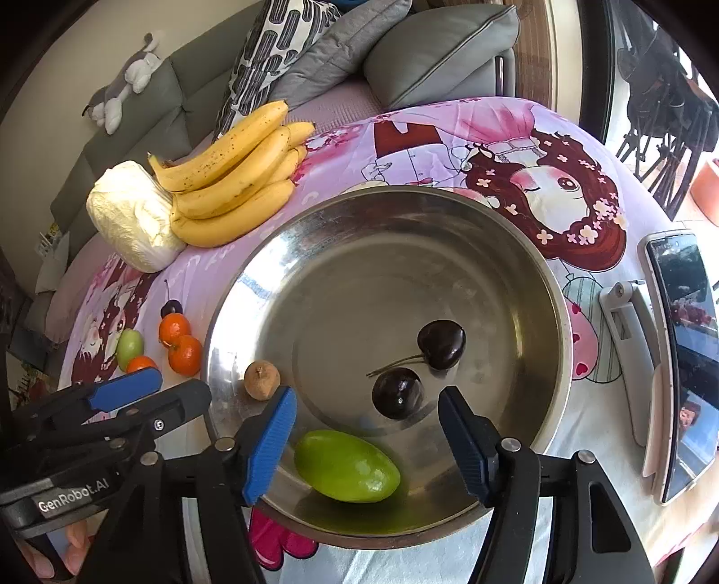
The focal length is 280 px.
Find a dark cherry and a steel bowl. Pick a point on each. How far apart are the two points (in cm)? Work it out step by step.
Dark cherry: at (398, 388), depth ≈ 13.5 cm
Steel bowl: at (335, 297), depth ≈ 20.4 cm
Gap in the image plane ≈ 6.3 cm
Depth gap = 20.4 − 13.5 = 6.9 cm
Total distance = √(gap in the image plane² + depth gap²) = √(6.3² + 6.9²) = 9.3 cm
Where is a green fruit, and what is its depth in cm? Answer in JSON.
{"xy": [348, 469], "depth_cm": 11.9}
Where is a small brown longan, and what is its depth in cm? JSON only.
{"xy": [260, 376], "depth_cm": 16.7}
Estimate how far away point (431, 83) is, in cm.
31.2
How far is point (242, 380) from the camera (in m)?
0.184
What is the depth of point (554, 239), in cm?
16.4
